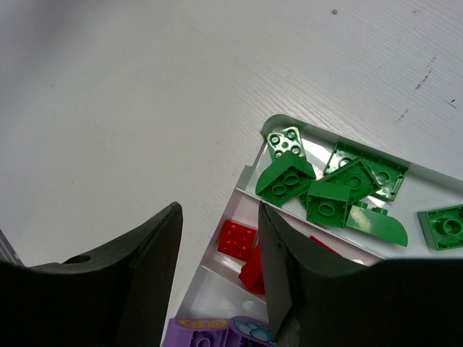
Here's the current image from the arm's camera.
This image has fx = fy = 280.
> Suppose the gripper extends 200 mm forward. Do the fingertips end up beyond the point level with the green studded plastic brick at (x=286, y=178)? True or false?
True
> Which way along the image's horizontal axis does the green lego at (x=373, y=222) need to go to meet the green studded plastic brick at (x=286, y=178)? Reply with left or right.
Left
